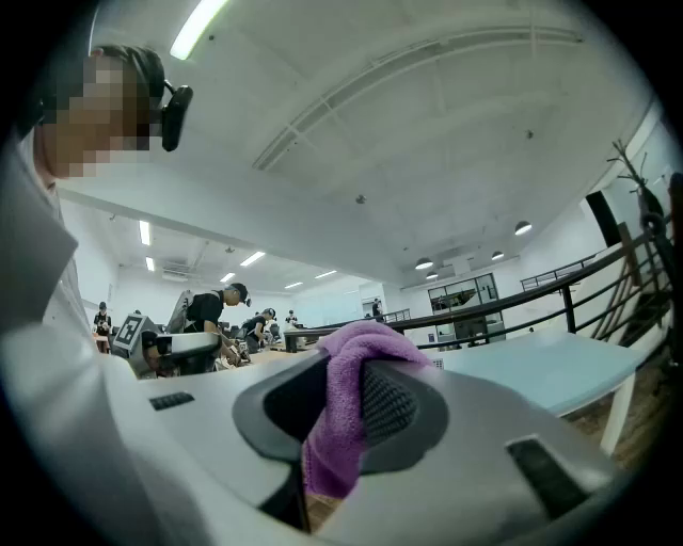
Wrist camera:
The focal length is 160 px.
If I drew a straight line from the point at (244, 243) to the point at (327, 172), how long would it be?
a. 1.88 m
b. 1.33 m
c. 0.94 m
a
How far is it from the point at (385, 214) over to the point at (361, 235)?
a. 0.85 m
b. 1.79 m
a
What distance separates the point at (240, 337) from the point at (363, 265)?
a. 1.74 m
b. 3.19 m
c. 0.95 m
b
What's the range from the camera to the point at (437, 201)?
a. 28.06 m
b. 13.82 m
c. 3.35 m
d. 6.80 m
c
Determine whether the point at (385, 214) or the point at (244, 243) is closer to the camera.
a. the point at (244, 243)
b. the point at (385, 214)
a
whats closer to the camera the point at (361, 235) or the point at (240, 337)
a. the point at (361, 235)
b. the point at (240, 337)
b
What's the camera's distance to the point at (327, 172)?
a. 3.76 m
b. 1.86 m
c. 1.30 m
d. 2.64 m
d
